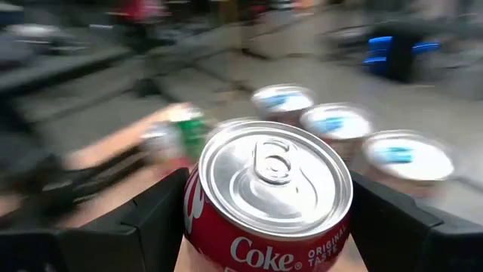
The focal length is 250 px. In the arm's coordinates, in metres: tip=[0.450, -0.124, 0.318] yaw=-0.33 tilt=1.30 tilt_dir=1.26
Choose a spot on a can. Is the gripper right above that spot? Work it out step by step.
Can: at (269, 192)
Where the gripper would land: (270, 176)
Error right in the picture: about -0.001 m
Error up in the picture: about -0.024 m
Picture right, in the arm's axes = (cos(yaw), sin(yaw)) = (cos(-0.33), sin(-0.33)) = (0.946, -0.324)
Picture up, in the arm's axes = (-sin(yaw), cos(yaw)) = (0.324, 0.946)
Move = error right * picture right + error up * picture up = -0.001 * (0.946, -0.324) + (-0.024) * (0.324, 0.946) = (-0.009, -0.022) m
Target = tip + move = (0.450, -0.124) + (-0.009, -0.022) = (0.441, -0.146) m
Distance to move = sqrt((-0.009)^2 + (-0.022)^2) = 0.024 m
Lined up (within 0.02 m)? 0.024 >= 0.02, so no
